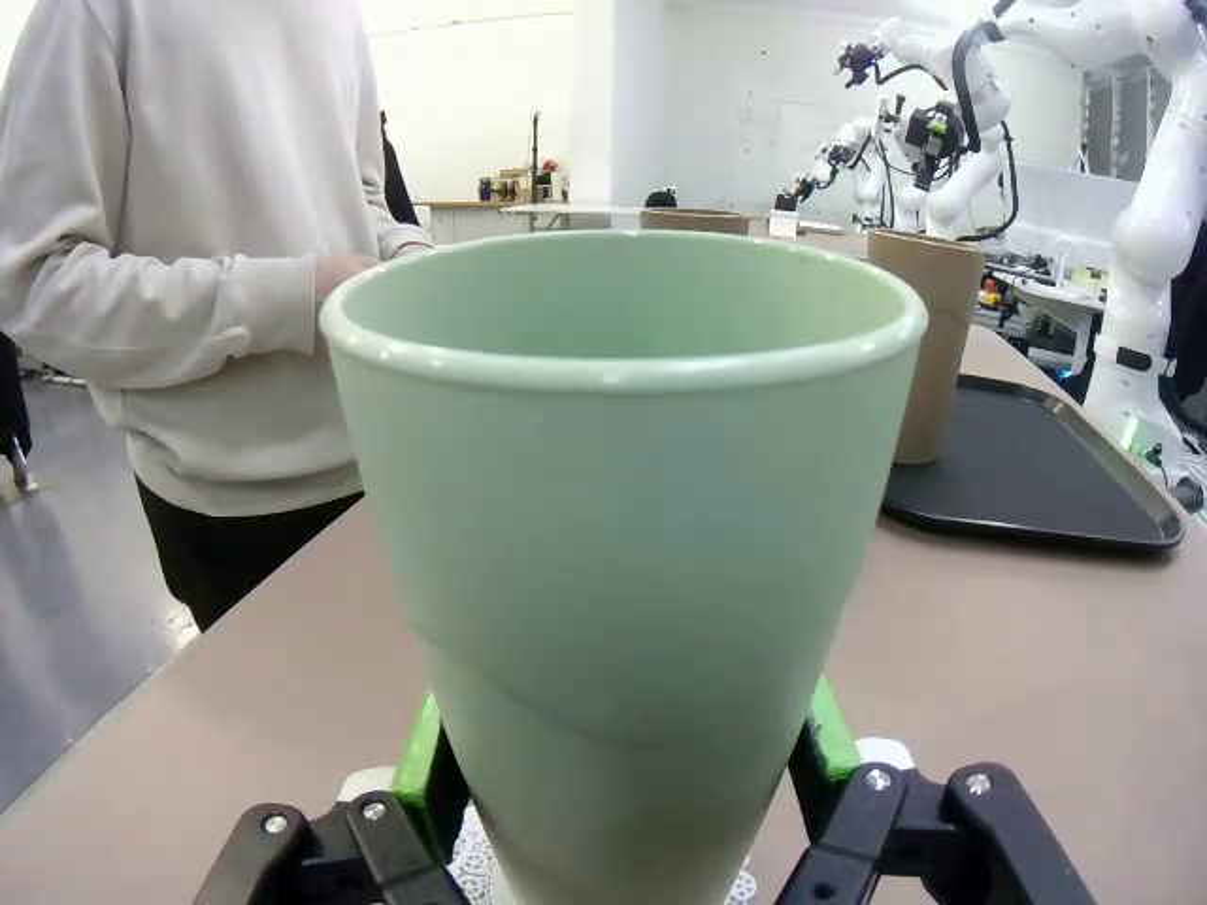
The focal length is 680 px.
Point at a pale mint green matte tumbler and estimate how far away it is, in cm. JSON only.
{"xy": [627, 434], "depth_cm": 5.3}
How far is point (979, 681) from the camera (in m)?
0.254
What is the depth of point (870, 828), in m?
0.077
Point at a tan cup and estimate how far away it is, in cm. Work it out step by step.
Location: (727, 217)
Endpoints: (641, 217), (749, 224)
Size in pixels = √((749 - 641)² + (224 - 217)²) = 108 px
Real size ≈ 8.0 cm
Distance = focal length · real size / size in pixels = 680 · 8.0 / 108 = 50.4 cm
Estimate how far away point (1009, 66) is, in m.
4.075
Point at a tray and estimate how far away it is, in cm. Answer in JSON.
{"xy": [1025, 472], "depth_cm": 44.9}
